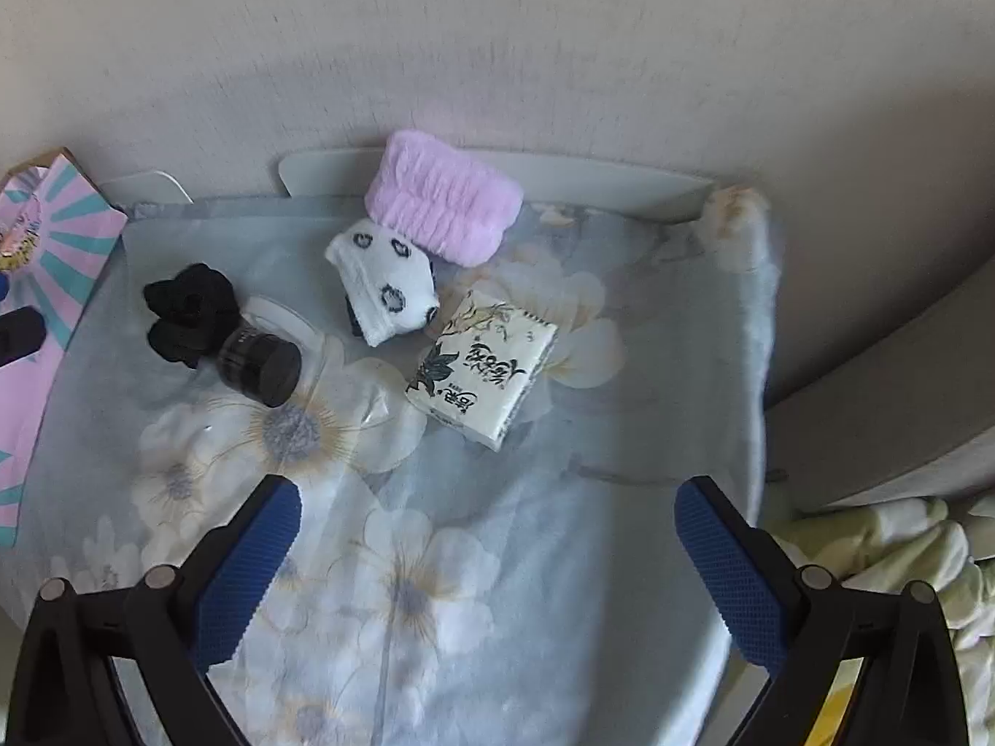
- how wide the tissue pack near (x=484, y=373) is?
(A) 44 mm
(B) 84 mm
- (A) 44 mm
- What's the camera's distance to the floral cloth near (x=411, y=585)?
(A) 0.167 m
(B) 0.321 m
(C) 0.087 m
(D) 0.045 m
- (A) 0.167 m
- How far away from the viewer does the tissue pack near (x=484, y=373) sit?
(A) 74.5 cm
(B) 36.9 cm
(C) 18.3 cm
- (C) 18.3 cm
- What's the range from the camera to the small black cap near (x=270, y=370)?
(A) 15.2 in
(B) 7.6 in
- (B) 7.6 in
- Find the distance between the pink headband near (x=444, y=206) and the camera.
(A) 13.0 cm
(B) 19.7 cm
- (B) 19.7 cm
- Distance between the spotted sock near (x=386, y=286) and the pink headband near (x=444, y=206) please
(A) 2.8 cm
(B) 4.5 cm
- (B) 4.5 cm
